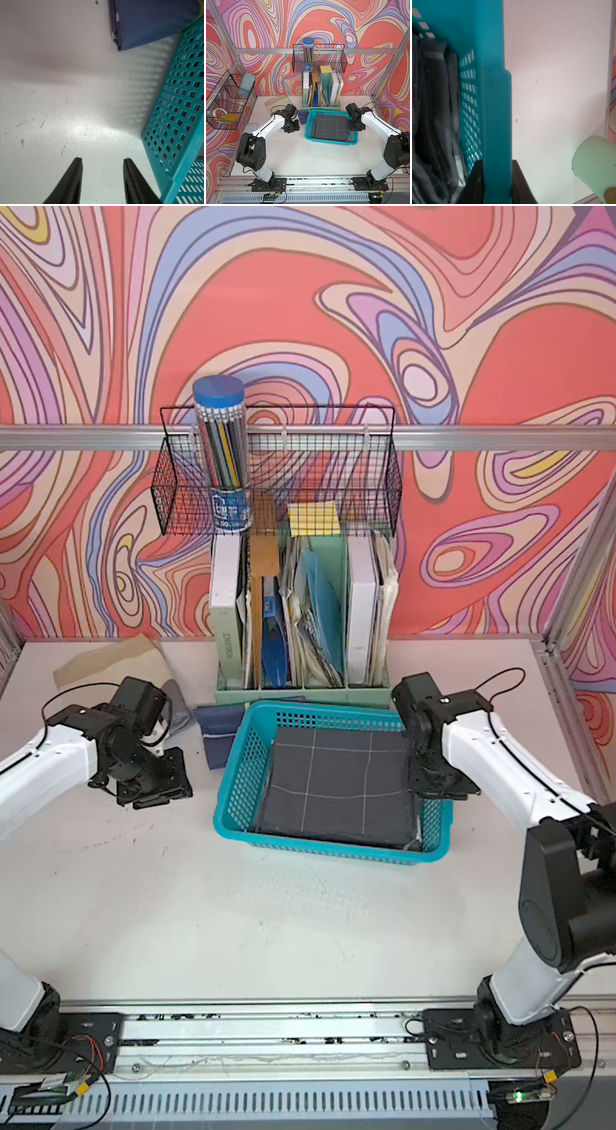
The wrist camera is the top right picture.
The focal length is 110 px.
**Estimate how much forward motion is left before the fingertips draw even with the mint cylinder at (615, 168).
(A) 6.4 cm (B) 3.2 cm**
(A)

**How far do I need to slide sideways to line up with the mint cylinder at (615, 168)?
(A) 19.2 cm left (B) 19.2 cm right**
(B)

